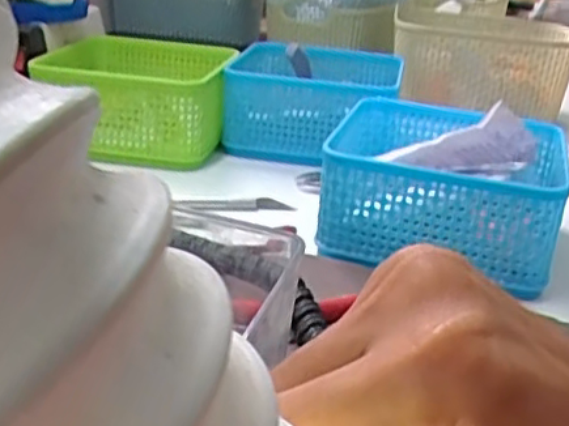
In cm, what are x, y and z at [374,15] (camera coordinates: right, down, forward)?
(8.5, -18.6, 73.5)

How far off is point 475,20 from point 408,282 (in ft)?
1.826

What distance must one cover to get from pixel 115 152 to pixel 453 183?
10.02 inches

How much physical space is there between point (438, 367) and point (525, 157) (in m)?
0.360

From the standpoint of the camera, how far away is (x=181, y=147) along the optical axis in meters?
0.541

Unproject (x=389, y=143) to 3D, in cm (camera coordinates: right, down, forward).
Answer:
(7.0, -4.7, 52.6)

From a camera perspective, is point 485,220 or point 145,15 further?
point 145,15

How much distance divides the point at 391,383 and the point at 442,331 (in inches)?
0.58

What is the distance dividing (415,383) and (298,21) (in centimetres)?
64.1

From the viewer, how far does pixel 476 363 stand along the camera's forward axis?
0.512ft

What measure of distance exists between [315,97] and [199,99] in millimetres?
83

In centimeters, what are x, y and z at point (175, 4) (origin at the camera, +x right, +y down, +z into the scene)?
(-11.5, -22.0, 82.8)

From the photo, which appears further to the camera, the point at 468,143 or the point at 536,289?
the point at 468,143

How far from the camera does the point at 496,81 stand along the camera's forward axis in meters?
0.691

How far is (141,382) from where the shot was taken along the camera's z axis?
0.065m

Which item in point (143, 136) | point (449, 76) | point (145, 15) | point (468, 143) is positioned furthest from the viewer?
point (145, 15)

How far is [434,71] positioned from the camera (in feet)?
2.289

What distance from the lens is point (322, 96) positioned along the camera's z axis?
1.817 ft

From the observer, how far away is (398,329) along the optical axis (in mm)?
171

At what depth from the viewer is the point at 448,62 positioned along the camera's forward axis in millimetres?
689

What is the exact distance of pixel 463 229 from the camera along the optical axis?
405 millimetres

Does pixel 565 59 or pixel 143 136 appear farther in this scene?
pixel 565 59

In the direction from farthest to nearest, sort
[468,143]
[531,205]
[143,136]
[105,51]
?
[105,51], [143,136], [468,143], [531,205]
